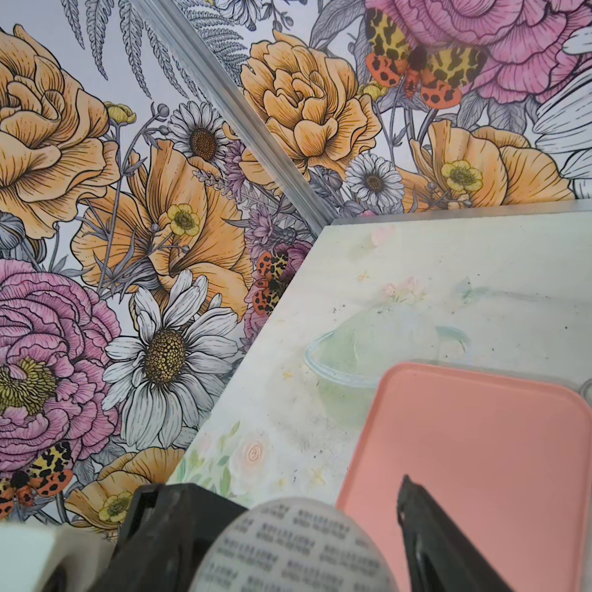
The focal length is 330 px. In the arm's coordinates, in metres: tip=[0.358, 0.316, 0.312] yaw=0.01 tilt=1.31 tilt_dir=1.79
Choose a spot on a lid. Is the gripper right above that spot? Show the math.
Lid: pixel (293, 554)
Where the gripper would land: (300, 498)
Error right in the image ≈ 0.003 m
Error up in the image ≈ -0.014 m
Image right, in the arm's axes = (cos(yaw), sin(yaw)) = (cos(0.01), sin(0.01)) = (1.000, 0.010)
Image up, in the arm's axes = (-sin(yaw), cos(yaw)) = (-0.010, 1.000)
Move = error right × image right + error up × image up = 0.003 × (1.000, 0.010) + (-0.014) × (-0.010, 1.000) = (0.003, -0.014) m
New position = tip + move = (0.358, 0.316) + (0.003, -0.014) = (0.361, 0.302) m
Distance to move = √(0.003² + (-0.014)²) = 0.014 m
Lined up (within 0.02 m)? 0.014 < 0.02, so yes
